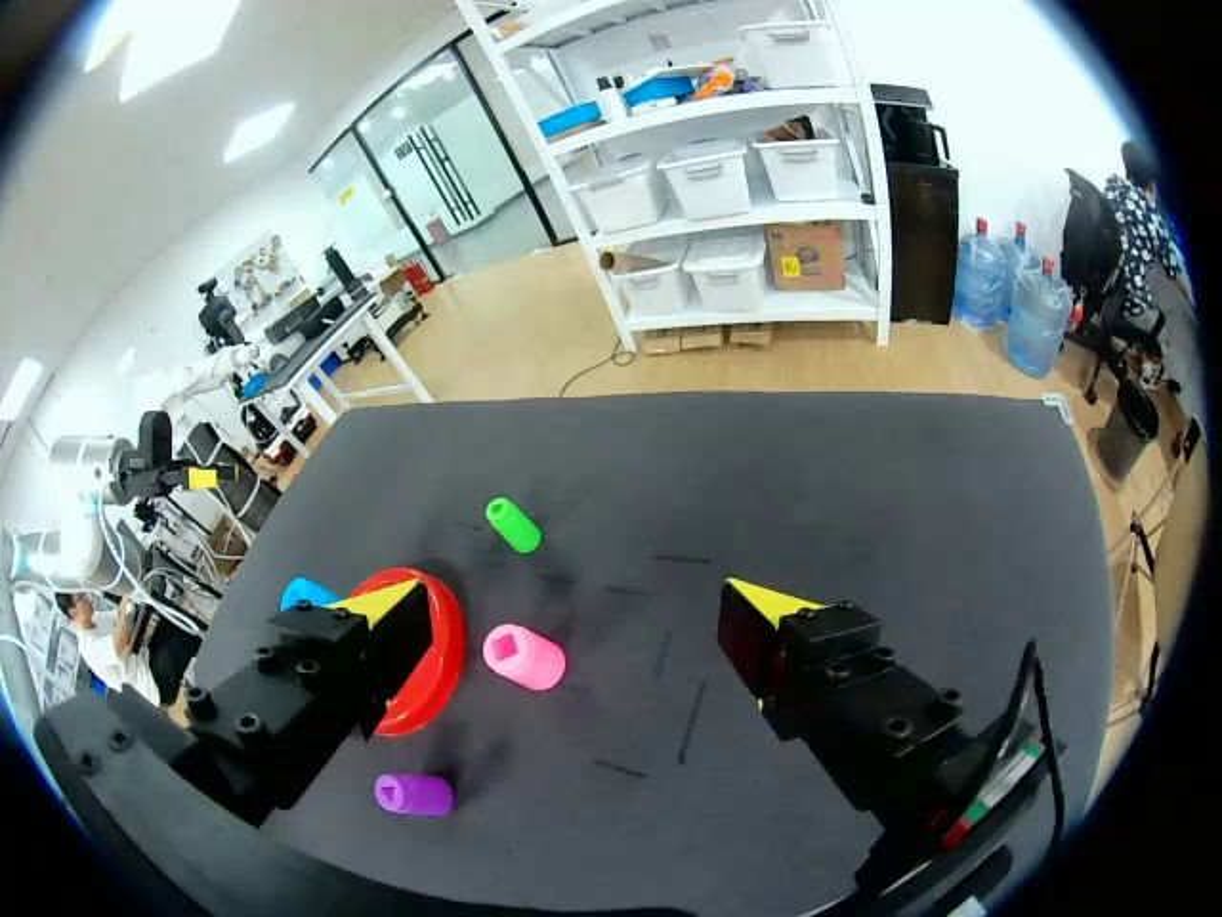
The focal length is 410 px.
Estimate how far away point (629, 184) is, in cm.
114.4
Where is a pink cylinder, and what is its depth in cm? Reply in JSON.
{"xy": [520, 654], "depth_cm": 22.9}
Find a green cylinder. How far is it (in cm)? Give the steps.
Position in the image: (516, 526)
Opposite edges: (490, 502), (535, 547)
Span in pixels = √((535 − 490)² + (547 − 502)²) = 64 px
Real span ≈ 5.5 cm
Depth = focal length × real span / span in pixels = 410 × 5.5 / 64 = 35.2 cm
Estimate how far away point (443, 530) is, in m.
0.410
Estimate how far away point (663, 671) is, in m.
0.238
